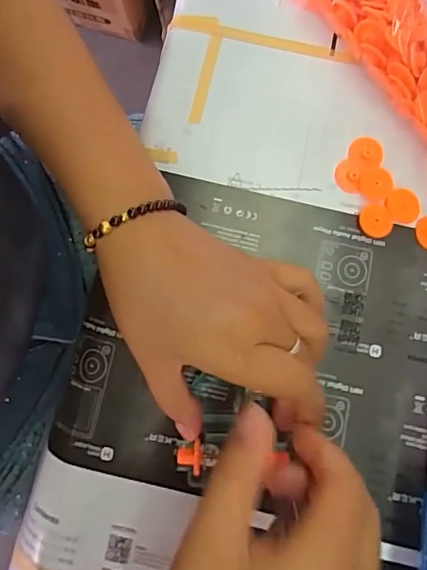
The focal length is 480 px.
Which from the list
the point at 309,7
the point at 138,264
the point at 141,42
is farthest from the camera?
the point at 141,42

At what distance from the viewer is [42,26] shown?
0.269 meters

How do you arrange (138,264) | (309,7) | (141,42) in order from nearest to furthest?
1. (138,264)
2. (309,7)
3. (141,42)

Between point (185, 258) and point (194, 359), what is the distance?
0.049 meters

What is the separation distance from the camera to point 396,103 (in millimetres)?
293

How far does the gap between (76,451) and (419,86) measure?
304 mm

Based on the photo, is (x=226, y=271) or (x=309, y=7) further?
(x=309, y=7)

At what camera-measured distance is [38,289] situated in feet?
1.193

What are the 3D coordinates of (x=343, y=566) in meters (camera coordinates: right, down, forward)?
(0.050, 0.101, 0.213)

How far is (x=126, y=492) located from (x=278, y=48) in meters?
0.295

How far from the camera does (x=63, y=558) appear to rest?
319 mm

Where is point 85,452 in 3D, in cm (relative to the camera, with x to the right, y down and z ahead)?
(-7.5, 9.1, 31.6)

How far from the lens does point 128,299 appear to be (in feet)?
0.831

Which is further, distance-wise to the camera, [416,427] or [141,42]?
[141,42]

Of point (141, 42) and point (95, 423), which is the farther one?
point (141, 42)

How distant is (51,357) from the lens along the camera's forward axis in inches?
16.93

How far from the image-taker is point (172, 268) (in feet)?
0.808

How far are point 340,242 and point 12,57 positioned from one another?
236 mm

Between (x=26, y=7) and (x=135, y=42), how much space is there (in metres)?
0.814

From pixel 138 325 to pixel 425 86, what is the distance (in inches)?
8.79

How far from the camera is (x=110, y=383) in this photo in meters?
0.315

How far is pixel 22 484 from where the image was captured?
18.20 inches

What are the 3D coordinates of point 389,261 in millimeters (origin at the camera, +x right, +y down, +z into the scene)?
(113, -20, 311)
